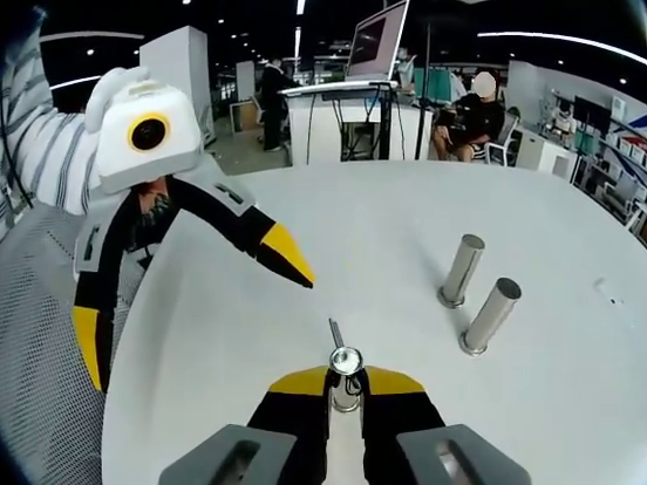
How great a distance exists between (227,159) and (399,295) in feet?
11.834

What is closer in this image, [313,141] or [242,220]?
[242,220]

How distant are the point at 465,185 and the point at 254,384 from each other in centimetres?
46.5

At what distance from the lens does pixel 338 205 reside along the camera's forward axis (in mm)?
344

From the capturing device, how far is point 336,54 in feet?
12.649

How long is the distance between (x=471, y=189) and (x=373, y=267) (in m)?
0.308

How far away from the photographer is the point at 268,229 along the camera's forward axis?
0.167 m

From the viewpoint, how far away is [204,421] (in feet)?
0.391

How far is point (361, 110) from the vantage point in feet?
5.550

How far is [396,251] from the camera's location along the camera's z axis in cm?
25.7

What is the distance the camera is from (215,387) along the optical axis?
0.142 meters

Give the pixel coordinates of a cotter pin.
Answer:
(335,329)

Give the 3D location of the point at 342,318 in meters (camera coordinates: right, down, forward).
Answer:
(0.015, 0.060, 0.191)

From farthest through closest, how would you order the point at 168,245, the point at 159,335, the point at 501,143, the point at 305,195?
the point at 501,143 → the point at 305,195 → the point at 168,245 → the point at 159,335

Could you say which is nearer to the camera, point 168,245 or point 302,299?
point 302,299

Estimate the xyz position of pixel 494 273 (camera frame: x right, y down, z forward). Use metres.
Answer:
(0.183, 0.031, 0.221)

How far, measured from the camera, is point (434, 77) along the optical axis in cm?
133.3
